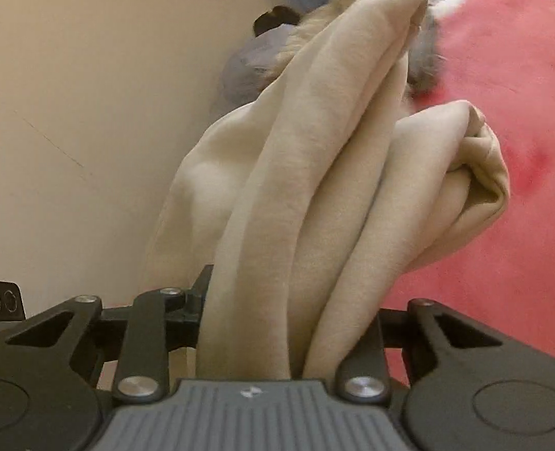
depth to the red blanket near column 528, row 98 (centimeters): 42.8
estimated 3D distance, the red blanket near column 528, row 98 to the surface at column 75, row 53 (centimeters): 125.7
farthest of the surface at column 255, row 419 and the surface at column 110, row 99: surface at column 110, row 99
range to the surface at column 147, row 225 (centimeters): 121.0
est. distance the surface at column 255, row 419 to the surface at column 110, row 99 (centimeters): 129.5
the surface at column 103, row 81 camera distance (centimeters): 112.3
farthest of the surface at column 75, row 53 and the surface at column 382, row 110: surface at column 75, row 53
